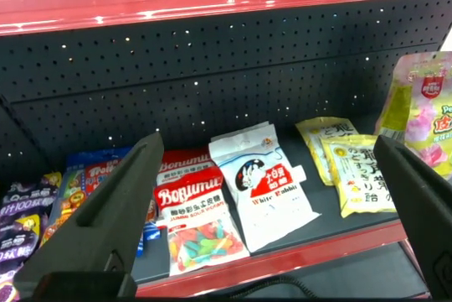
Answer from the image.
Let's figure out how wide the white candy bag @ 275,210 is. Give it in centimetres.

12.1cm

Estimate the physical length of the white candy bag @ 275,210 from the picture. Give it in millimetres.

210mm

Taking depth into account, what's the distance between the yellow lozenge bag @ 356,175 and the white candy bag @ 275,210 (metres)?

0.177m

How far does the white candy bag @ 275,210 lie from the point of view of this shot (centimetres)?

47.6cm

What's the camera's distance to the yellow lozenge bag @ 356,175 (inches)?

20.7in

